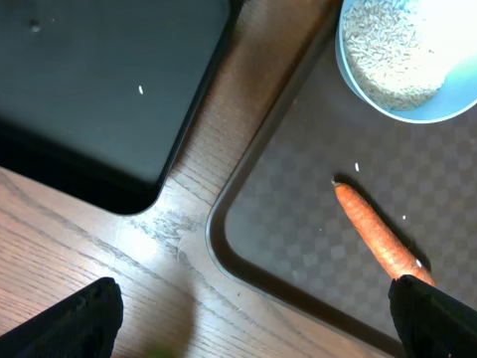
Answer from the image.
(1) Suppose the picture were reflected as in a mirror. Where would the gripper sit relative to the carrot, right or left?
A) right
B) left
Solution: A
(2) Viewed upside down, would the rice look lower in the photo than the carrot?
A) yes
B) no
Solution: A
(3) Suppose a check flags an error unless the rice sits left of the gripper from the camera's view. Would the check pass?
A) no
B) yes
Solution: A
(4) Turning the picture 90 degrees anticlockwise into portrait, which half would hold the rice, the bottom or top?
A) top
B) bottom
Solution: A
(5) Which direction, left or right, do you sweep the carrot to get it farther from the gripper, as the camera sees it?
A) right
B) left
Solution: A
